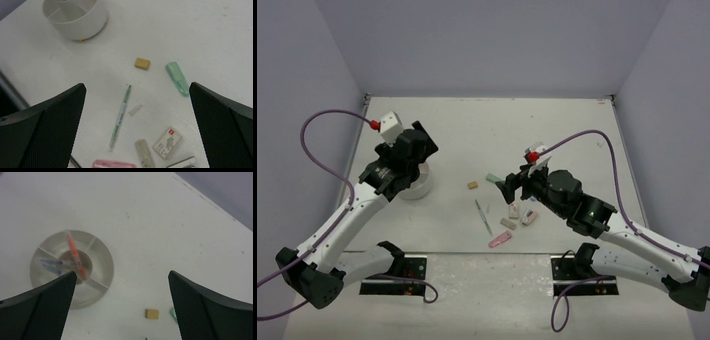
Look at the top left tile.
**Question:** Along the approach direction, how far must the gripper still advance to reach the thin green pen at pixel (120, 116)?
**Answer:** 7.5 centimeters.

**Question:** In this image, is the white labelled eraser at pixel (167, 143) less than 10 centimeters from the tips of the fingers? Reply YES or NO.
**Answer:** NO.

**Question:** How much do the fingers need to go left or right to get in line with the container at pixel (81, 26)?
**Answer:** Left: 13.6 centimeters.

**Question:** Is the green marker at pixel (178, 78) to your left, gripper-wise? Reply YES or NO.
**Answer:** NO.

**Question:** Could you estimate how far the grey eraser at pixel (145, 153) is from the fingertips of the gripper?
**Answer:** 24.8 centimeters.

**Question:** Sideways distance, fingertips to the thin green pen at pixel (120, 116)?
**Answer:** Left: 3.9 centimeters.

